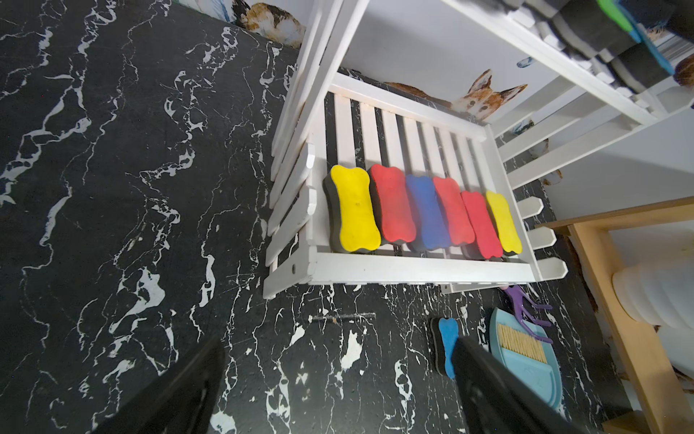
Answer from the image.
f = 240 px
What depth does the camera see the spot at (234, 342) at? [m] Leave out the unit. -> 0.259
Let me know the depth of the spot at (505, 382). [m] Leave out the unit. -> 0.068
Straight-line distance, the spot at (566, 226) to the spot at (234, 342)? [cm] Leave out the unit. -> 69.7
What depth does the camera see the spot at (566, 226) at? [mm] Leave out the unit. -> 548
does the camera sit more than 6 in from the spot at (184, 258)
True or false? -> True
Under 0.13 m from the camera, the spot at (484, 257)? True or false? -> False
